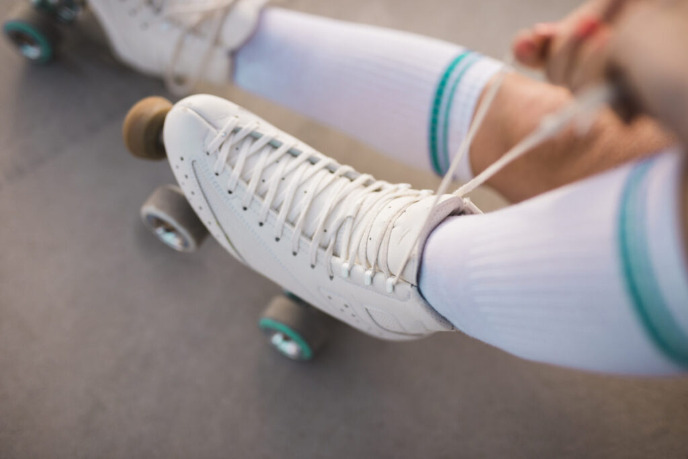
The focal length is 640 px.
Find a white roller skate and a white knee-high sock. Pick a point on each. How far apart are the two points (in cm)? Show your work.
White roller skate: at (291, 219), depth ≈ 49.8 cm
White knee-high sock: at (368, 82), depth ≈ 58.8 cm
Offset across the image ≈ 14.2 cm
Depth offset = 58.8 − 49.8 = 9.0 cm
Distance = √(offset across the image² + depth offset²) = √(14.2² + 9.0²) = 16.8 cm
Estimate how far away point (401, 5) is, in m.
0.80
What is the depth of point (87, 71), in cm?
70.6
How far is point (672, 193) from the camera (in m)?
0.31
